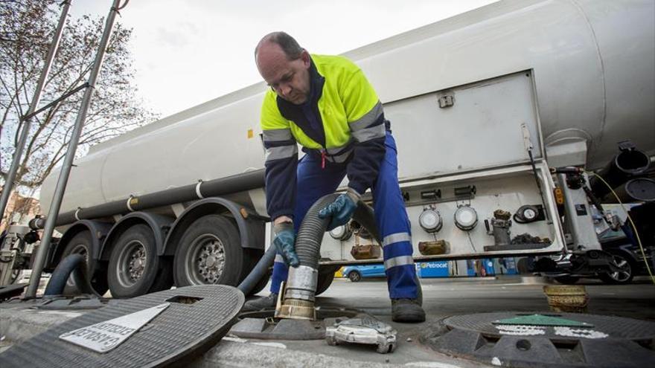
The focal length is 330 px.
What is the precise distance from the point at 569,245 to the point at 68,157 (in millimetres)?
5194

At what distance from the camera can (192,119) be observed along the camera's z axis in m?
4.72

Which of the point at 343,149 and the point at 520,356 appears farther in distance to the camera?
the point at 343,149

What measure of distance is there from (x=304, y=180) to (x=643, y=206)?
218 cm

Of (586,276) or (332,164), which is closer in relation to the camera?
(332,164)

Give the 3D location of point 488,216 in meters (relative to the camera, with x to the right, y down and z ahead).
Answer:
(1.29, 0.26, 2.67)

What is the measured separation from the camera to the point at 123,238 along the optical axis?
438cm

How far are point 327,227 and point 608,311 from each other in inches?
82.5

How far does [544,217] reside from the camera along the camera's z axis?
2500 millimetres

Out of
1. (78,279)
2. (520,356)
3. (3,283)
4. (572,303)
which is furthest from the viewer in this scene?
(3,283)

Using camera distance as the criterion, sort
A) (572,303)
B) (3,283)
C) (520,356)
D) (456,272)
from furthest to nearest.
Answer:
(456,272) > (3,283) > (572,303) > (520,356)

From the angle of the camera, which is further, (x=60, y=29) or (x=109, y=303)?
(x=60, y=29)

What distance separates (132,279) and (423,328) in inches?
158

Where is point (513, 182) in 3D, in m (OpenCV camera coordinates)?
(1.47, -0.01, 2.64)

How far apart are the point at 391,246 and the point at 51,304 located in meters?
2.95

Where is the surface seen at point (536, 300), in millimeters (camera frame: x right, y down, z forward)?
(2166, 1212, 3459)

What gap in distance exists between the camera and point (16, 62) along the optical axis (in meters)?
10.3

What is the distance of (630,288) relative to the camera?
487 centimetres

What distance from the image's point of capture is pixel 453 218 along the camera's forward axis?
2.75 meters

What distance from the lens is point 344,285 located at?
955 centimetres

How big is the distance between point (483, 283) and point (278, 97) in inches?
361

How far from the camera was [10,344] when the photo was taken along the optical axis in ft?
7.11

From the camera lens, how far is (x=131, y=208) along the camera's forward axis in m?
4.54
